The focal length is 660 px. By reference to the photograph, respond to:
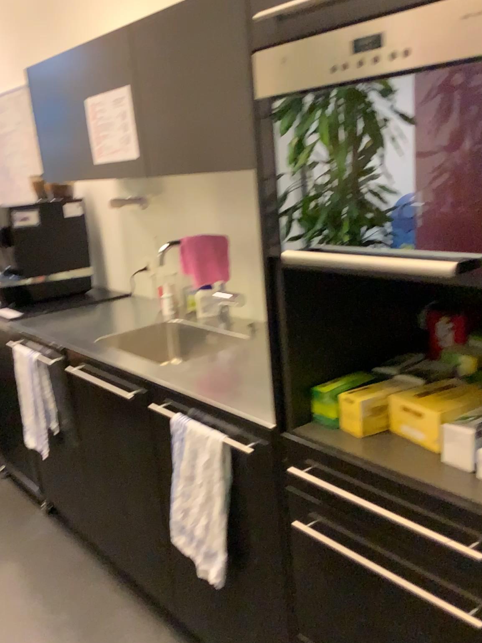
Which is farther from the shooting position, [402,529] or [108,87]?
[108,87]

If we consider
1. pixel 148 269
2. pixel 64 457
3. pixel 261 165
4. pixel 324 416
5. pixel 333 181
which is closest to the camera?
pixel 333 181

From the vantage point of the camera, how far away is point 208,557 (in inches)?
70.4

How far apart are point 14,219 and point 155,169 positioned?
1154mm

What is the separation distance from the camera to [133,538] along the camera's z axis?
2.28 meters

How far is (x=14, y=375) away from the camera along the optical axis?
2625 millimetres

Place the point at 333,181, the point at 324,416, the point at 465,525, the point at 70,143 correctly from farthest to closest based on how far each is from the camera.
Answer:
the point at 70,143
the point at 324,416
the point at 333,181
the point at 465,525

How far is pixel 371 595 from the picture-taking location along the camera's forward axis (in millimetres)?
1341

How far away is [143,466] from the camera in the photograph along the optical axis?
6.79ft

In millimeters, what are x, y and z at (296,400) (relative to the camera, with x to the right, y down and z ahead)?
(118, 169, 1416)

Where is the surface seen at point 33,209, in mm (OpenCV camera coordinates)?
(-934, -503, 2976)

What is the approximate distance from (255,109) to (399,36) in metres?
0.69

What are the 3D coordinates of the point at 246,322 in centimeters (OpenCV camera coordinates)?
(2, 0, 233)

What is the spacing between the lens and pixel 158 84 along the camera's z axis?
1990 millimetres

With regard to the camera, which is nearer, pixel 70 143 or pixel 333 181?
pixel 333 181

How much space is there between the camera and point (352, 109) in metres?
1.10

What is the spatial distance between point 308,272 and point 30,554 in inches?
74.2

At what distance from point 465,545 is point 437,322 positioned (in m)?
0.61

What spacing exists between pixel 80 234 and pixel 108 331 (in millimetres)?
804

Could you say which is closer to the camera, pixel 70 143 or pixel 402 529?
pixel 402 529

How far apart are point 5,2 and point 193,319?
234 centimetres

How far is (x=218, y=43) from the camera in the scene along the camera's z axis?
5.68ft

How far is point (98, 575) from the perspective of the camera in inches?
95.6
